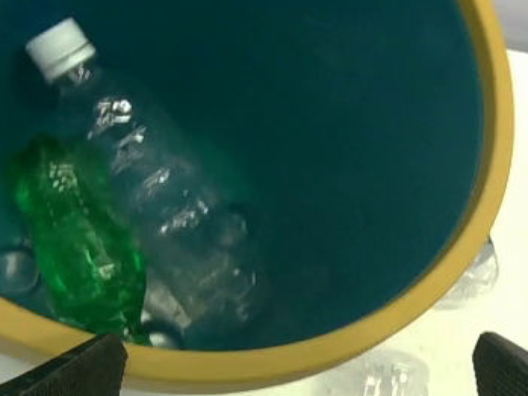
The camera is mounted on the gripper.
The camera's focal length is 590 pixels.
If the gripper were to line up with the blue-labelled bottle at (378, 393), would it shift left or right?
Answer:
right
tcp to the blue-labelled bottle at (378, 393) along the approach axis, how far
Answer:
17.4 cm
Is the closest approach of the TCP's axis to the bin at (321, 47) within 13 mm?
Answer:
no
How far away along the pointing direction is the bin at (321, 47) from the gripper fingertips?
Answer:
22.1 cm
